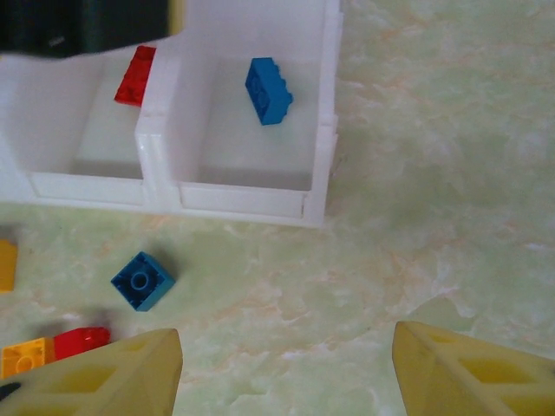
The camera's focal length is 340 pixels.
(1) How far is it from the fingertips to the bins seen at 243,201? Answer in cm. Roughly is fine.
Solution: 16
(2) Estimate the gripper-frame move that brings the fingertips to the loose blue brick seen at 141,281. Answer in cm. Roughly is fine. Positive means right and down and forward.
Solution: [-11, 9, 14]
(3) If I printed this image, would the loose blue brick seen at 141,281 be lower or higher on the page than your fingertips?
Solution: Higher.
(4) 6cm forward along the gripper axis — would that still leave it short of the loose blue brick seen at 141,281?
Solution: Yes.
